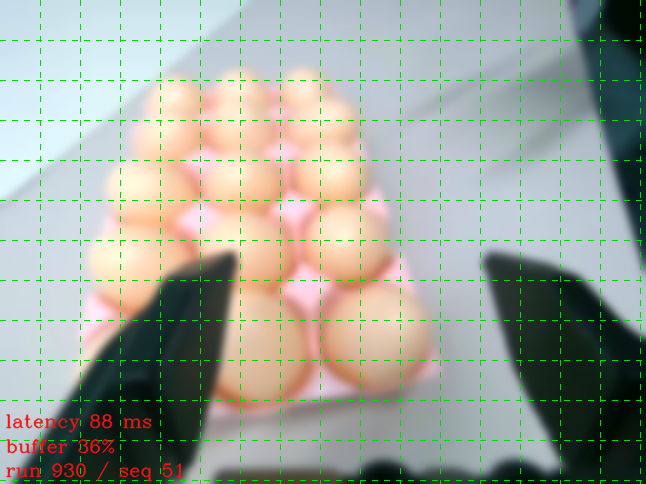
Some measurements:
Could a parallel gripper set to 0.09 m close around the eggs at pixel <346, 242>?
yep
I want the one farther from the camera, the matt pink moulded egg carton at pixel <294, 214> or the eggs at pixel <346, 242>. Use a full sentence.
Looking at the matt pink moulded egg carton at pixel <294, 214> and the eggs at pixel <346, 242>, the one further back is the matt pink moulded egg carton.
